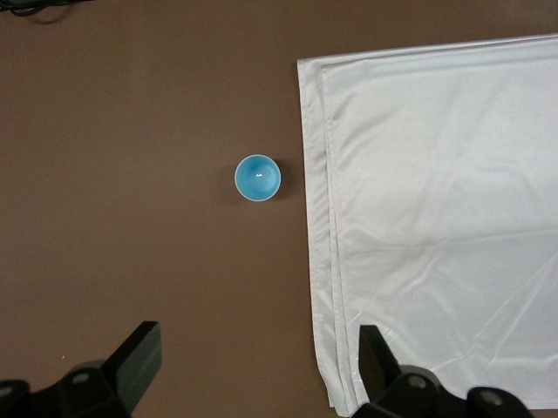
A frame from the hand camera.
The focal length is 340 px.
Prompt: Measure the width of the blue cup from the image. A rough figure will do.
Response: Just about 82 millimetres.

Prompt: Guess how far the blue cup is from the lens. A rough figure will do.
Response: I'd say 632 millimetres.

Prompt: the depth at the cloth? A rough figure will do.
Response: About 618 millimetres.

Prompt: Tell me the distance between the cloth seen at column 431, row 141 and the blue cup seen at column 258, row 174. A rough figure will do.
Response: 324 millimetres

